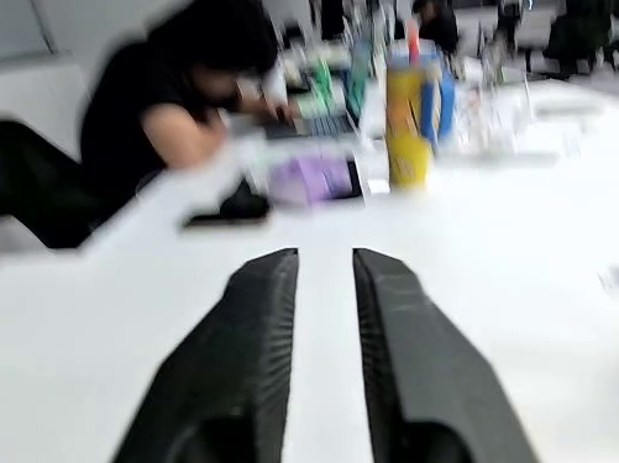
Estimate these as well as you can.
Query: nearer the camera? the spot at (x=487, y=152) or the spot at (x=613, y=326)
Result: The nearer to the camera, of the spot at (x=487, y=152) and the spot at (x=613, y=326), is the spot at (x=613, y=326).
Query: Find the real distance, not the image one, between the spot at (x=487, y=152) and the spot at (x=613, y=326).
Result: A string stretched from the spot at (x=487, y=152) to the spot at (x=613, y=326) would measure 43.2 cm.
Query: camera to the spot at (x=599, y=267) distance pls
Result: The distance between the lens and the spot at (x=599, y=267) is 38.5 cm.
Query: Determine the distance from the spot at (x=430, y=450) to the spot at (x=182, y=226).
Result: The distance separating the spot at (x=430, y=450) and the spot at (x=182, y=226) is roughly 55.3 cm.
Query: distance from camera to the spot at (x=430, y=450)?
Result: The distance from the camera to the spot at (x=430, y=450) is 5.1 cm.
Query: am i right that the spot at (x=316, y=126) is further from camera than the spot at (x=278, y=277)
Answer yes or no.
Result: Yes
